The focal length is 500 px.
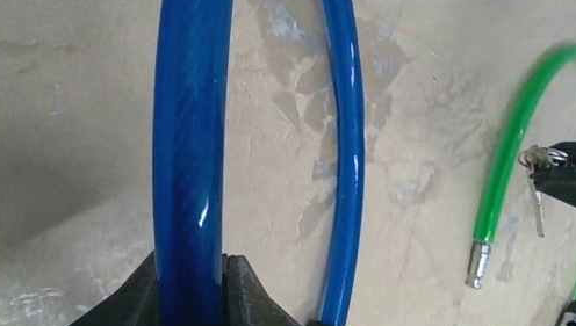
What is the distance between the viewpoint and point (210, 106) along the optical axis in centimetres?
8.5

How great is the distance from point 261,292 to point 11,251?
9.1 centimetres

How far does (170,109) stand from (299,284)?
0.584 ft

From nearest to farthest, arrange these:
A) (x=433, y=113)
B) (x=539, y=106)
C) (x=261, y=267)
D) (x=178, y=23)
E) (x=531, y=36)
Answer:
(x=178, y=23), (x=261, y=267), (x=433, y=113), (x=531, y=36), (x=539, y=106)

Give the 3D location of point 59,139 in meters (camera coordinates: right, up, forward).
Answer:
(-0.073, 0.008, 0.153)

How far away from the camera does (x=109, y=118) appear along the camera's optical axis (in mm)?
165

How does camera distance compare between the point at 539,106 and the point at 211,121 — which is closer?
the point at 211,121

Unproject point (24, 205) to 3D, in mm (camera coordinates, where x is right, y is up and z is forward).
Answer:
(-83, -13, 148)

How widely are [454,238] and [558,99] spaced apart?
18.3 centimetres

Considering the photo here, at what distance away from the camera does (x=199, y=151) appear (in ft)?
0.276

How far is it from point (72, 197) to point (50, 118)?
2.7 centimetres

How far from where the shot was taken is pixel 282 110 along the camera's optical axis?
0.222 metres

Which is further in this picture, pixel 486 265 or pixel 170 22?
pixel 486 265

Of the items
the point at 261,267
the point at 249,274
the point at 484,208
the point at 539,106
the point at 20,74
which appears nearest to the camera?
the point at 249,274

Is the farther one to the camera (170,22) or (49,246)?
(49,246)

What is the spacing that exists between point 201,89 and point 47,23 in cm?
9.2

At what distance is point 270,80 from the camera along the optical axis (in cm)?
21.5

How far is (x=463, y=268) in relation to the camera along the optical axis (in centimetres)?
36.9

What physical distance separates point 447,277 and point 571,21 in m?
0.252

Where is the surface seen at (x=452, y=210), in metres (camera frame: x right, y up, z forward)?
(0.107, -0.032, 0.344)

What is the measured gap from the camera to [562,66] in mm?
422

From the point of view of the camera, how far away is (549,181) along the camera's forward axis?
23.0 cm

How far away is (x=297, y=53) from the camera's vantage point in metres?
0.225
